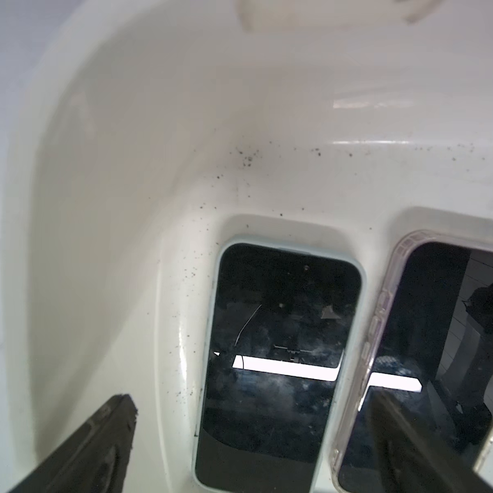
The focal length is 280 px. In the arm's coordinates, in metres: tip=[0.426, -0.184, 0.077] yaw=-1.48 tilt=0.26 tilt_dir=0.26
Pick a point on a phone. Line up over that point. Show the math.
Phone: at (288, 290)
Spot straight below the gripper: (243, 324)
Offset right in the picture ≈ 0.023 m
Offset up in the picture ≈ 0.018 m
Picture right, in the arm's axes = (cos(yaw), sin(yaw)) = (cos(-1.48), sin(-1.48)) = (0.091, -0.996)
Picture up, in the arm's axes = (-sin(yaw), cos(yaw)) = (0.996, 0.091)
Move = offset right × picture right + offset up × picture up = 0.023 × (0.091, -0.996) + 0.018 × (0.996, 0.091) = (0.020, -0.021) m
Target = tip + move = (0.426, -0.184) + (0.020, -0.021) = (0.446, -0.205) m
Distance to move = √(0.020² + (-0.021)²) = 0.029 m
Already lined up (within 0.02 m)? 0.029 ≥ 0.02, so no
